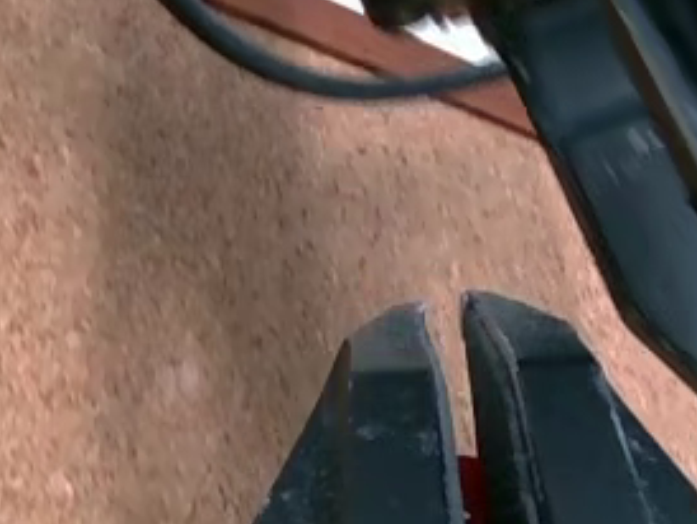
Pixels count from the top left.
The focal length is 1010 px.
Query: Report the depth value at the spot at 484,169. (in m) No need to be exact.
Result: approx. 0.25 m
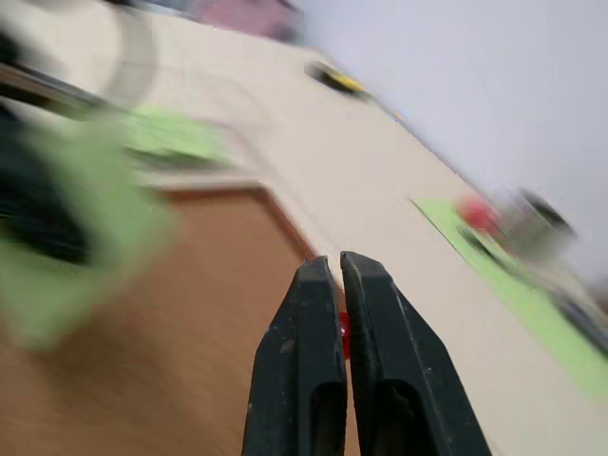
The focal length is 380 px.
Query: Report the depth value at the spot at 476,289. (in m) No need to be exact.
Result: approx. 0.42 m
